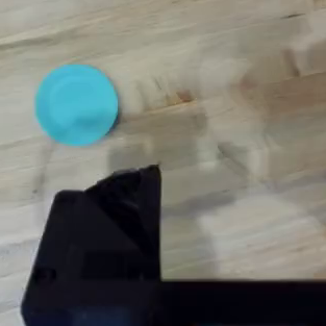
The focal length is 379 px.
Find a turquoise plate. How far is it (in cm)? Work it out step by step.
Pixel: (77, 104)
Endpoints: (35, 105), (118, 105)
Size in pixels = 118 − 35 = 83 px
True size ≈ 11.7 cm
Depth = focal length × true size ÷ size in pixels = 379 × 11.7 ÷ 83 = 53.4 cm
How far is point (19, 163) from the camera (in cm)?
53.8
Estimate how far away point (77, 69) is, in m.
0.538
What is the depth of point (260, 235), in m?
0.561
